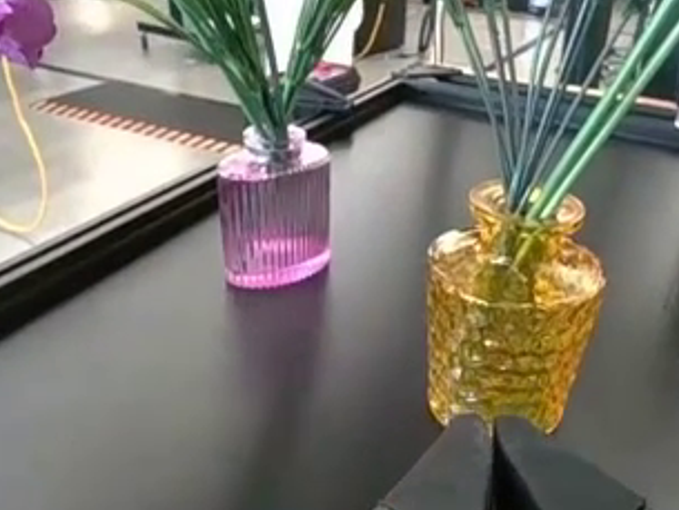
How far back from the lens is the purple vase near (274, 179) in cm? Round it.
38 centimeters
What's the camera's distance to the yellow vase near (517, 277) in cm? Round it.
28 centimeters
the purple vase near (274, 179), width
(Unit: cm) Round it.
6 centimeters
